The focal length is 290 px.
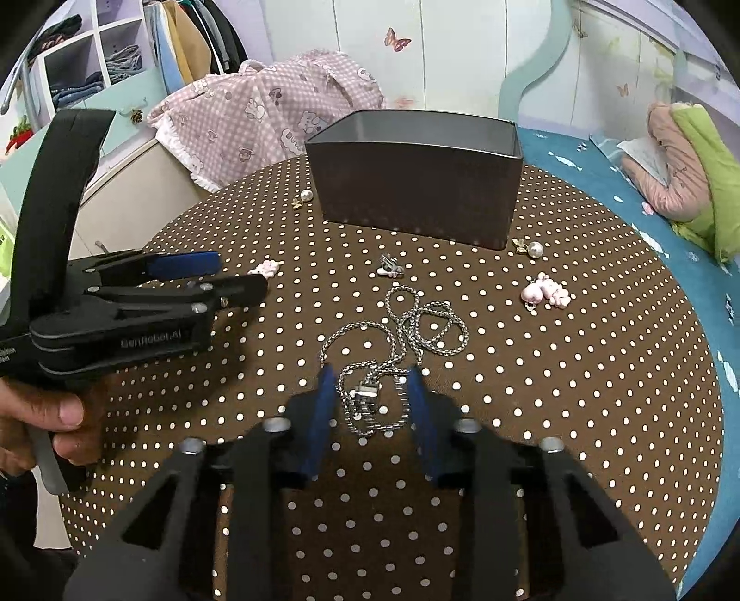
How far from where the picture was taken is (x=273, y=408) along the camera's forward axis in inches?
5.01

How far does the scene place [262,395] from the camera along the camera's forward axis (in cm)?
13.2

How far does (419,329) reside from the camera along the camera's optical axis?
14.7cm

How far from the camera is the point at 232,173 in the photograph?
770mm

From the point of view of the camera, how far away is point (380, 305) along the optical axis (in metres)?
0.16

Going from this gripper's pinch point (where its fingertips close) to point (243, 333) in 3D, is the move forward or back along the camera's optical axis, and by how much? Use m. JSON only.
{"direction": "forward", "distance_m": 0.030}

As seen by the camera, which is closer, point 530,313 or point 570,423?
point 570,423

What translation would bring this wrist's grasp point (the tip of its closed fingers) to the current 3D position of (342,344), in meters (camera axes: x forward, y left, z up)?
(0.018, 0.015, 0.014)

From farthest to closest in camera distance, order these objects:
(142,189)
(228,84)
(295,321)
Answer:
1. (142,189)
2. (228,84)
3. (295,321)

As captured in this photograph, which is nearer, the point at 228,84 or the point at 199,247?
the point at 199,247

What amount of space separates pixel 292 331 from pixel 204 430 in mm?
76

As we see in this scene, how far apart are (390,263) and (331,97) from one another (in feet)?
3.15

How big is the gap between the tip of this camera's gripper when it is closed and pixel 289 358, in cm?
4.7

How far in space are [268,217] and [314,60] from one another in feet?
3.48

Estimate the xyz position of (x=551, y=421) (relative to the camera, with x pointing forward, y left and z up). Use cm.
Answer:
(10.4, -8.4, -5.6)

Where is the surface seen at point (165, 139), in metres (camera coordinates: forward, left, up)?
(0.664, 0.693, 0.549)

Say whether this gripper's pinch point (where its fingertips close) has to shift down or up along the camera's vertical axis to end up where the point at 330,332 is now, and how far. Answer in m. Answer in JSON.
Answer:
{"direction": "up", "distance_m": 0.020}

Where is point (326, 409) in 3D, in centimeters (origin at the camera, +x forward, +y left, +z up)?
(9.3, 1.5, -3.7)

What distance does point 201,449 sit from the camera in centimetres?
6.1

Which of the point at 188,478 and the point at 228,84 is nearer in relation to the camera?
the point at 188,478

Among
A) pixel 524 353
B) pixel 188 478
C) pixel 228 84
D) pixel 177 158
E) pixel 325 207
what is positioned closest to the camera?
pixel 188 478

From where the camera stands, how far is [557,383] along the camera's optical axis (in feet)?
0.38

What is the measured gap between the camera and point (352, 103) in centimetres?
92.3

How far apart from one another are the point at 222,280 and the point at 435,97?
1.45 meters

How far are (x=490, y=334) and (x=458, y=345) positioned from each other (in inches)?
0.76

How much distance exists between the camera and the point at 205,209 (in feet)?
0.92

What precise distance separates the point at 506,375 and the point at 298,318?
4.57 inches
